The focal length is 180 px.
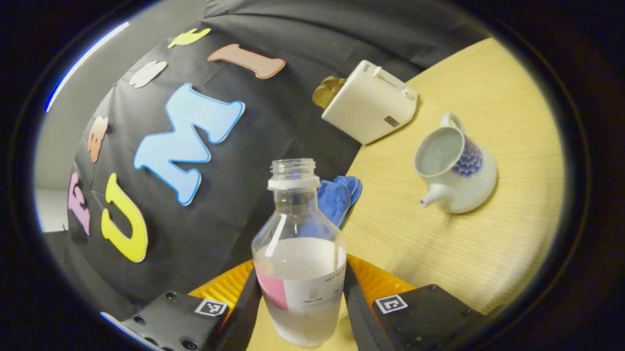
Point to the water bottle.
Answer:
(299,261)

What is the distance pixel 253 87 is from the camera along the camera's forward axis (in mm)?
473

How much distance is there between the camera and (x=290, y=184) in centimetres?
9.9

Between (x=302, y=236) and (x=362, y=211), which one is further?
(x=362, y=211)

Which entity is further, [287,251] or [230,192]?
[230,192]

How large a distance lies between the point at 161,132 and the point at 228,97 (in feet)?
0.855

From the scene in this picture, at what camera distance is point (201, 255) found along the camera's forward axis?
1.426 feet

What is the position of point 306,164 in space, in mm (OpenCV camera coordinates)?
(-4, -7, 103)

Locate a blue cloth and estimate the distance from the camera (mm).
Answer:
(337, 197), 451 mm

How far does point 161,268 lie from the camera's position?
39.1 cm

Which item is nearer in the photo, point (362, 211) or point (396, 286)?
point (396, 286)

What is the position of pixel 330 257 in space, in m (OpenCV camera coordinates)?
(0.011, 0.053, 0.090)

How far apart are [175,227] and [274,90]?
58.9 cm

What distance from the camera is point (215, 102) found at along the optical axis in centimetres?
44.5

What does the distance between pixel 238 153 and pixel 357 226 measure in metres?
0.374

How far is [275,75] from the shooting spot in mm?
489

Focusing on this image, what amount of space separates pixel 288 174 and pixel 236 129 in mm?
438

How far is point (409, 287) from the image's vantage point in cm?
7.5

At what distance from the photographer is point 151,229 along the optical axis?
39.3cm
